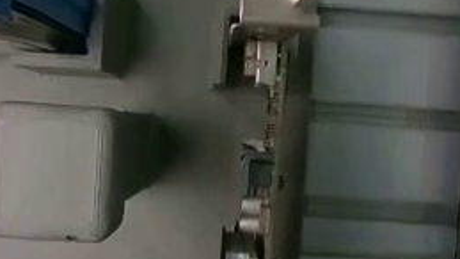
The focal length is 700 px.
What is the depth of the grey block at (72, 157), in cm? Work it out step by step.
True size ≈ 2.8 cm
Endpoints: (68, 239), (76, 106)
Apparent size = √((76 − 68)² + (239 − 106)²) = 133 px
Depth = focal length × true size ÷ apparent size = 700 × 2.8 ÷ 133 = 14.7 cm
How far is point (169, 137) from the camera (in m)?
0.288
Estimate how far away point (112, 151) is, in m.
0.149
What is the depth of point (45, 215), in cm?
14.6
